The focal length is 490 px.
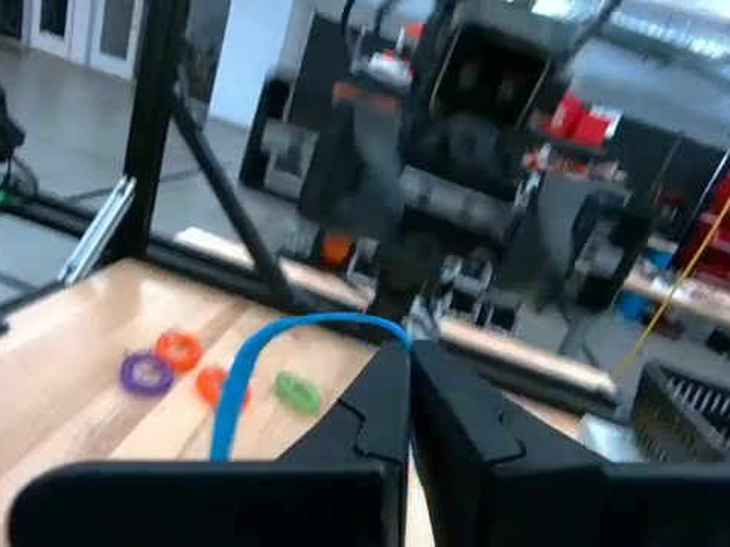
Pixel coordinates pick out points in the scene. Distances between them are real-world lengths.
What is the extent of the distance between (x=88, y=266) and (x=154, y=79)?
23.7cm

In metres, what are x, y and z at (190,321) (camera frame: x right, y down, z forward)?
(-0.202, 0.055, 0.565)

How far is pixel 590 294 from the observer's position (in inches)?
8.69

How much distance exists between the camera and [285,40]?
16.080 feet

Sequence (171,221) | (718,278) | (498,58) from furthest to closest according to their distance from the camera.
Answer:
(718,278) > (171,221) > (498,58)

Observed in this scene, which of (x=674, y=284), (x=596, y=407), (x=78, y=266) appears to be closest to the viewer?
(x=78, y=266)

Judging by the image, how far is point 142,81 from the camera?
580 millimetres

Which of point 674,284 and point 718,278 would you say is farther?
point 718,278

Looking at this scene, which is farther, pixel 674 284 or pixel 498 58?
pixel 674 284

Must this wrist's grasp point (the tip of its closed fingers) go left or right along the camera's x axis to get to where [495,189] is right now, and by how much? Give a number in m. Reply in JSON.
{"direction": "right", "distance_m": 0.050}

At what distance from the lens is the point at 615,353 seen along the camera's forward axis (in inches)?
132.03

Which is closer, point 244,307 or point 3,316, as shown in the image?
point 3,316

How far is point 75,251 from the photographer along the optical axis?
0.576m

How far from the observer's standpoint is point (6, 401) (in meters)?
0.375

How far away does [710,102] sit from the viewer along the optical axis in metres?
4.140

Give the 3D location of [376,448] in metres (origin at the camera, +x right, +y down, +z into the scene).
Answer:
(0.001, 0.022, 0.060)

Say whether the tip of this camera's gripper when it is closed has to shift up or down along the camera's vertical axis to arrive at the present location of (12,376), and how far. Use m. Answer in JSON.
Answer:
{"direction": "down", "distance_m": 0.067}

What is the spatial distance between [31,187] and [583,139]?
196.4 centimetres

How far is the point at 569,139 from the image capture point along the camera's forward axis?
2030 millimetres

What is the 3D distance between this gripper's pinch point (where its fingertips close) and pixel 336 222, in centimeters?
10.0

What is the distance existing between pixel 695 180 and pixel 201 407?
4.946 metres

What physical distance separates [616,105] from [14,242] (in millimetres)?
4549

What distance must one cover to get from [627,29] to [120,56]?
463.7cm

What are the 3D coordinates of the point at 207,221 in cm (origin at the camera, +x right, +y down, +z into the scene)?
(-104.3, -34.7, 323.5)

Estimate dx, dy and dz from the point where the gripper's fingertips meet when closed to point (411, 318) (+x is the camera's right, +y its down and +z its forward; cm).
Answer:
(5.3, 4.1, 55.5)

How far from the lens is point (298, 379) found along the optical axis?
0.514m

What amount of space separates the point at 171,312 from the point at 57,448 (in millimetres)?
236
